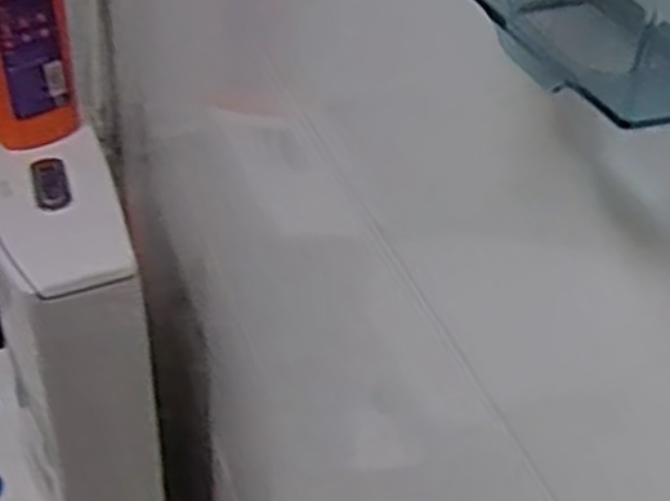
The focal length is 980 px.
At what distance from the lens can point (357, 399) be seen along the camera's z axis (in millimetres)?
1269

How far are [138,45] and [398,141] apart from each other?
1.498ft

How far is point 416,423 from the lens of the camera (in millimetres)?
1214

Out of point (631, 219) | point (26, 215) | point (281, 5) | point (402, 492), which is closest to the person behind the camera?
point (631, 219)

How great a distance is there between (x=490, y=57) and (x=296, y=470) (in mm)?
669

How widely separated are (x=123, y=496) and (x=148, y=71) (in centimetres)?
78.5

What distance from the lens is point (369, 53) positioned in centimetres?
150.1

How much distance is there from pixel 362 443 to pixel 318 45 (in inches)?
24.66

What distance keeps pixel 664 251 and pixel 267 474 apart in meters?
1.055

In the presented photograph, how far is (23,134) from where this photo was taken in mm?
1082

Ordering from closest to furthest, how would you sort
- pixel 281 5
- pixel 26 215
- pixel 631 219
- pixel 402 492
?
pixel 631 219 → pixel 26 215 → pixel 402 492 → pixel 281 5

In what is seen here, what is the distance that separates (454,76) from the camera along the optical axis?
150.4 cm

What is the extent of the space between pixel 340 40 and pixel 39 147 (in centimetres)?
56.7

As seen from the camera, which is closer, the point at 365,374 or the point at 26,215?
the point at 26,215

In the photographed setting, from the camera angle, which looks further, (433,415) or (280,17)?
(280,17)

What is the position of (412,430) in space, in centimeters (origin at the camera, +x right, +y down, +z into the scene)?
(9.6, 22.2, 121.7)

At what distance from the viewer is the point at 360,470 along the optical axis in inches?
48.72

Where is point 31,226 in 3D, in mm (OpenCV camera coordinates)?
(-310, -25, 1002)

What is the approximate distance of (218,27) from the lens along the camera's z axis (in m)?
1.545

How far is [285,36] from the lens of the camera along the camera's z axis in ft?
4.960

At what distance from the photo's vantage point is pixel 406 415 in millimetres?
1222

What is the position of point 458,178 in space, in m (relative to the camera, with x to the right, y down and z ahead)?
(0.204, -0.120, 1.631)

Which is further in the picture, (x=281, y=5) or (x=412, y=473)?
(x=281, y=5)
